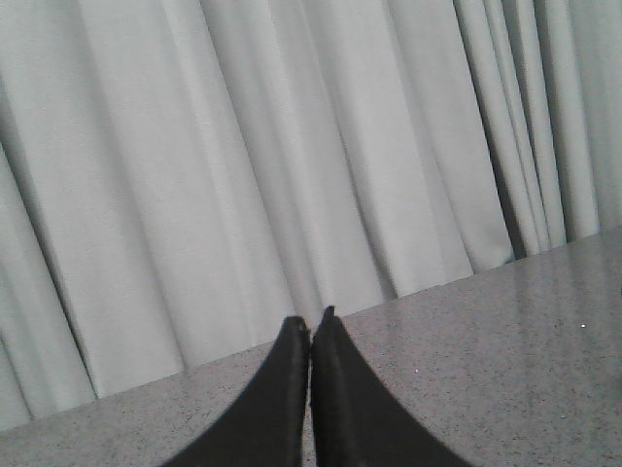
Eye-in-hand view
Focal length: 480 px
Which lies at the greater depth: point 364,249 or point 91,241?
Point 364,249

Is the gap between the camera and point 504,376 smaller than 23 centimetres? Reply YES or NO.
NO

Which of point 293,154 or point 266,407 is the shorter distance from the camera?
Point 266,407

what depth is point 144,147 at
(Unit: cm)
62.1 centimetres

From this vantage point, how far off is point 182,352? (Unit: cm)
63.6 centimetres

